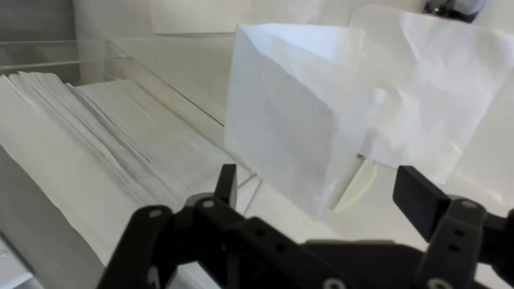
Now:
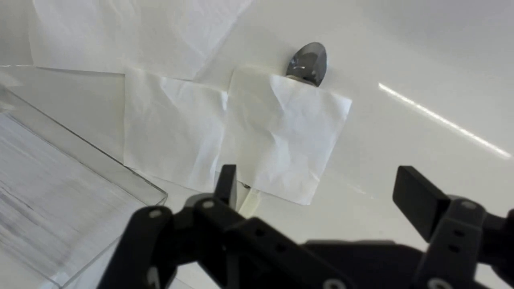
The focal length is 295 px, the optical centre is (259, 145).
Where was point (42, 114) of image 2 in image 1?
[160, 80]
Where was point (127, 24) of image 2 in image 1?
out of view
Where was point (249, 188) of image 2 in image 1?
[364, 158]
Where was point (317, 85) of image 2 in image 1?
[469, 21]
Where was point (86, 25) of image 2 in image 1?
out of view
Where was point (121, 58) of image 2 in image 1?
[230, 15]
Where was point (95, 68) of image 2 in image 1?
[205, 29]
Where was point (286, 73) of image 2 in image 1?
[424, 10]
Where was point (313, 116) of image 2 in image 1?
[460, 65]
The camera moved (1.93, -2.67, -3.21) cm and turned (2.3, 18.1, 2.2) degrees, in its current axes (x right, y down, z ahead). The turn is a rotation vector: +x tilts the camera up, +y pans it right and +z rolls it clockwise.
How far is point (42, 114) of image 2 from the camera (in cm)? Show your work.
In image 1: (160, 80)
Lens distortion: small
Without the rotation = (160, 80) rotated by (-2.3, -18.1, -2.2) degrees = (38, 88)
Disparity in y = 88 − 114 = -26 px
Pixels from centre = 88 − 145 = -57 px
Depth = (focal length × move down − pixels from centre × move ahead) ÷ disparity = (295 × (-2.67) − (-57) × (-3.21)) ÷ (-26) = (-787.65 − 182.97) ÷ (-26) = -970.62 ÷ (-26) = 37.3 cm
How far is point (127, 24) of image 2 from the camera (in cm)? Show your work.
In image 1: out of view, so can't triangulate
Depth by eye ≈ 31.5 cm
